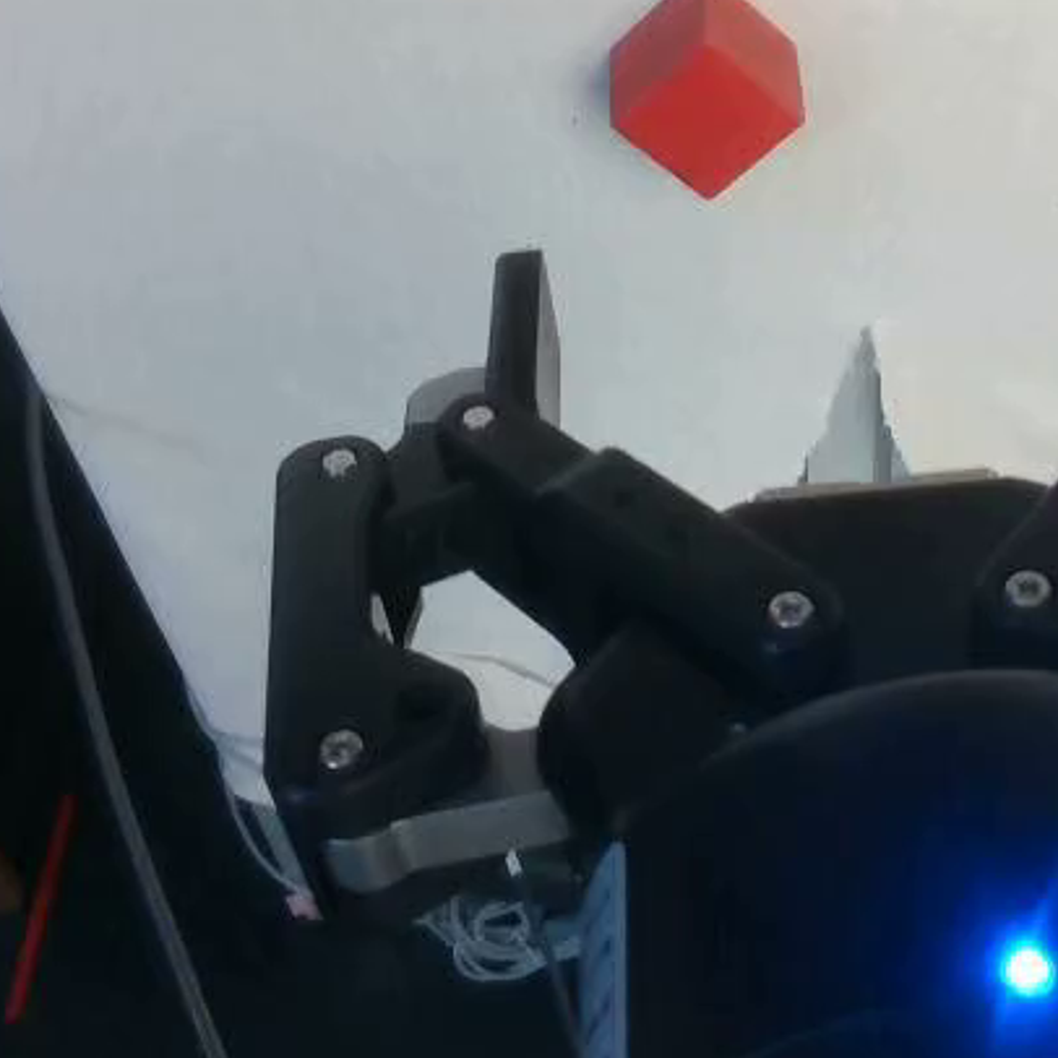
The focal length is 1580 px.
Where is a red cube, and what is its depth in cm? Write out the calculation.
Pixel: (710, 95)
Endpoints: (640, 21), (769, 150)
Size in pixels = √((769 − 640)² + (150 − 21)²) = 182 px
Physical size ≈ 6.7 cm
Depth = focal length × physical size ÷ size in pixels = 1580 × 6.7 ÷ 182 = 58.2 cm
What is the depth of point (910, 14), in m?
0.578
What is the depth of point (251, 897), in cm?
110.4
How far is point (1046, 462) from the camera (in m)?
0.749
